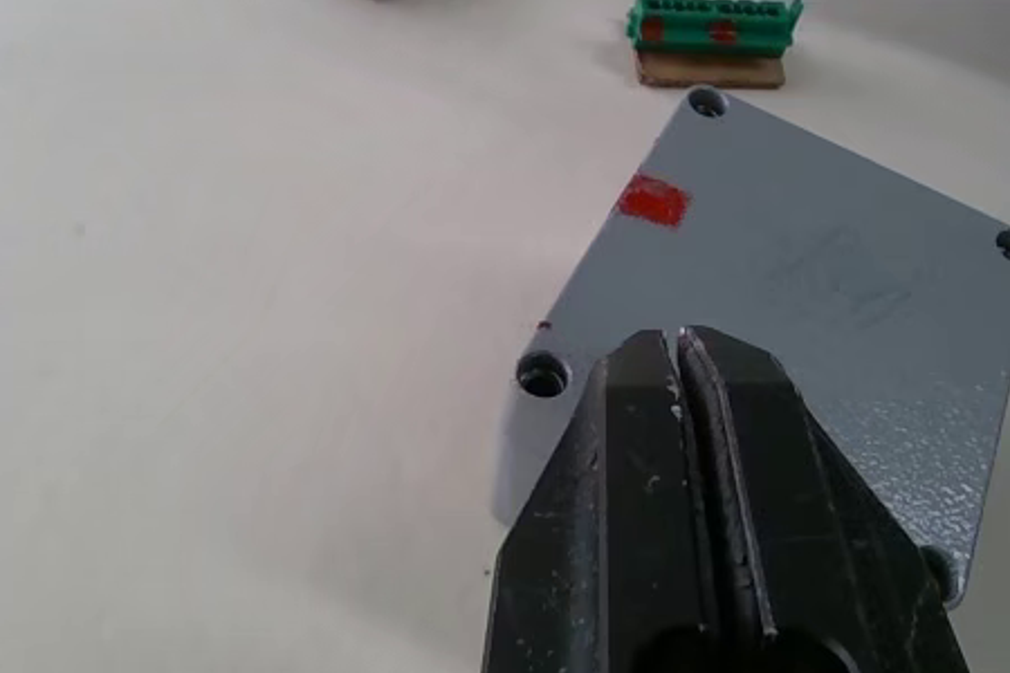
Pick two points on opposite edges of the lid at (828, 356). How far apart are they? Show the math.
Actual size ≈ 7.3 cm
Opposite edges: (557, 297), (1006, 396)
Size in the image = √((1006 − 557)² + (396 − 297)²) = 460 px
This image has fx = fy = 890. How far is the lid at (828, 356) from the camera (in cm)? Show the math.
Distance = focal length × actual size ÷ size in the image = 890 × 7.3 ÷ 460 = 14.1 cm
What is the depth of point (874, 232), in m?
0.152
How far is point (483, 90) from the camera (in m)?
0.240
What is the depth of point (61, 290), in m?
0.189
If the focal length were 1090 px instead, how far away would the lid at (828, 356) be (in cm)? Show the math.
Distance = focal length × actual size ÷ size in the image = 1090 × 7.3 ÷ 460 = 17.3 cm
